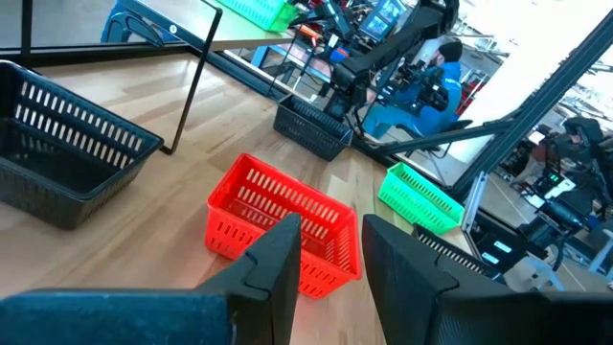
the red basket at [259, 195] lateral displacement: left by 7.1 centimeters
gap fingertips the black basket at [75, 152]: 31.4 centimeters
the red basket at [259, 195] depth estimate: 37.4 centimeters
